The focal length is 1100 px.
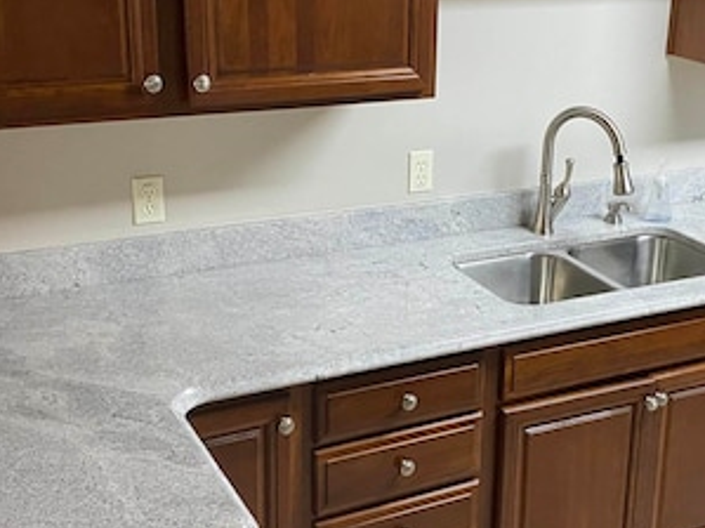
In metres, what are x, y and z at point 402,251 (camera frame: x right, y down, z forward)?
(0.12, -0.03, 2.68)

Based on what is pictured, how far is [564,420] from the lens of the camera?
2.42 metres

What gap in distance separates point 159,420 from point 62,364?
0.31m

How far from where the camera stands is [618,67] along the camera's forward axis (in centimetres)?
283

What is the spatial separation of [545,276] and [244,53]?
1046 mm

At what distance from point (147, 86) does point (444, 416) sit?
89 cm

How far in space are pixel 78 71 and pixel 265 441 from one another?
30.0 inches

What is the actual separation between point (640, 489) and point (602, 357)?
39 cm

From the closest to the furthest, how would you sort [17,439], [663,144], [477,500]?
[17,439], [477,500], [663,144]

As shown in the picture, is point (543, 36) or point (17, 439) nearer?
point (17, 439)

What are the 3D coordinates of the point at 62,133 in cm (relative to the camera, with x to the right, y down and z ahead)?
(-60, -27, 236)

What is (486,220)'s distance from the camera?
2797mm

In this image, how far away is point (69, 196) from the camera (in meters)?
2.41

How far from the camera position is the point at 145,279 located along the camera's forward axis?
8.20 ft

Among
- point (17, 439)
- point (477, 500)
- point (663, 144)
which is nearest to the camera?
point (17, 439)

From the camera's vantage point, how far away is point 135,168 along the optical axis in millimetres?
2445

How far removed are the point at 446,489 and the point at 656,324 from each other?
0.60 m

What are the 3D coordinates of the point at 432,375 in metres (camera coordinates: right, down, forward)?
(0.17, 0.23, 2.25)

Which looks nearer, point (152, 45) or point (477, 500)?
point (152, 45)

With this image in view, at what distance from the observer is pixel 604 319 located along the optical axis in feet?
7.67

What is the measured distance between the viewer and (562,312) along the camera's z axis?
2.35 m

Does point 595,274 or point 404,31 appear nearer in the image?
point 404,31

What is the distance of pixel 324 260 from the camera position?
103 inches
